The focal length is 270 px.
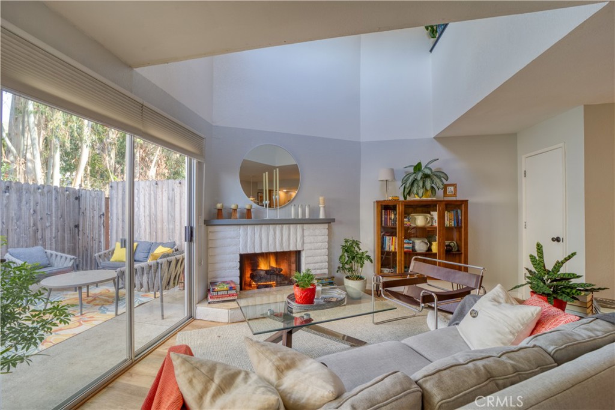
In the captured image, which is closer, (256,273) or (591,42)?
(591,42)

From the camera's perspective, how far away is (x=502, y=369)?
82 cm

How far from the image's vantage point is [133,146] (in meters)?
2.19

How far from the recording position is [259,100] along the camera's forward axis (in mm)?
3742

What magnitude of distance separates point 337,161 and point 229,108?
5.60ft

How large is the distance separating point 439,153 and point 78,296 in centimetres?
434

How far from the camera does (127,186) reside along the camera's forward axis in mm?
2133

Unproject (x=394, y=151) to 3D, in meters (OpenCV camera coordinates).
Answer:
(1.33, -0.82, 4.12)

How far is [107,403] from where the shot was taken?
1715 mm

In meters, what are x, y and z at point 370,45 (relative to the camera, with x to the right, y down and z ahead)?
(0.99, -2.50, 4.23)

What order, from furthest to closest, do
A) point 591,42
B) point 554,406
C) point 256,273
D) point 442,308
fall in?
point 256,273 → point 442,308 → point 591,42 → point 554,406

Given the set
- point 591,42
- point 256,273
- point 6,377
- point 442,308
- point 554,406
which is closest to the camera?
point 554,406

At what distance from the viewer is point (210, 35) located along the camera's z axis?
1670 mm

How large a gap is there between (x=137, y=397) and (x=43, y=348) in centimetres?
63

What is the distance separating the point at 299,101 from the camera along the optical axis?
13.0 ft

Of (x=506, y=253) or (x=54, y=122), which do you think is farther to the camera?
(x=506, y=253)

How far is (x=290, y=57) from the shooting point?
3.95 metres

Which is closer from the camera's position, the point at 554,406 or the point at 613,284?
the point at 554,406

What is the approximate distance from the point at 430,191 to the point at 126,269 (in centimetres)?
355

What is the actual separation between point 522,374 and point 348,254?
2945mm

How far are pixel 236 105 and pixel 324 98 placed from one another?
4.35ft

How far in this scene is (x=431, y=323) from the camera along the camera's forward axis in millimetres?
2242

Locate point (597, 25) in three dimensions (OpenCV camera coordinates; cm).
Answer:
(178, -110, 165)
